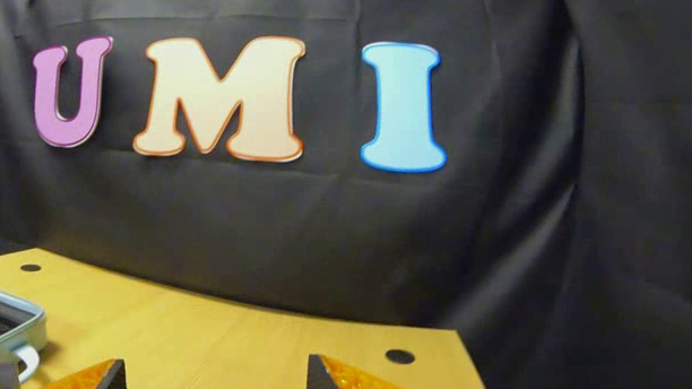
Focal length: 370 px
Work out how far the spot at pixel (143,139) is from the camera's viewpoint.
0.692 metres

distance camera the spot at pixel (29,193)
0.677 metres

Estimate the distance from the camera to the spot at pixel (16,170).
0.667 metres

What's the range from the camera to the spot at pixel (54,328)?
0.419 metres

